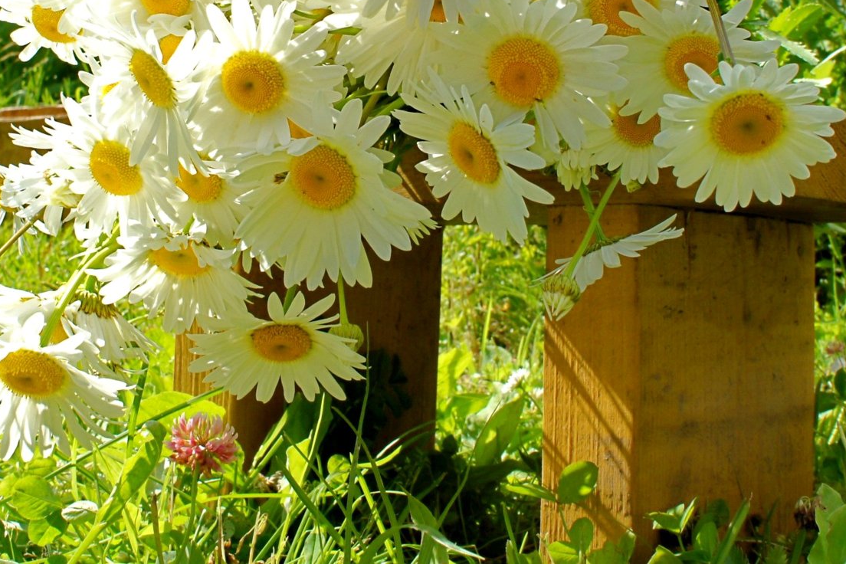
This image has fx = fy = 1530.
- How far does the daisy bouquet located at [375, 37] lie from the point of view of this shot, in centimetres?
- Around 59 cm
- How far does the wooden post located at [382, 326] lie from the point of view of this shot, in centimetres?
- Around 86 cm
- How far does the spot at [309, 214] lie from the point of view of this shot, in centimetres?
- Around 60 cm
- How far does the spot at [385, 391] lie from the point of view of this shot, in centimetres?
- Around 83 cm
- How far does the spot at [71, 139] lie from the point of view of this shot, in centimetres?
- Around 62 cm
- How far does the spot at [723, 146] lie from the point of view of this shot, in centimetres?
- Around 58 cm
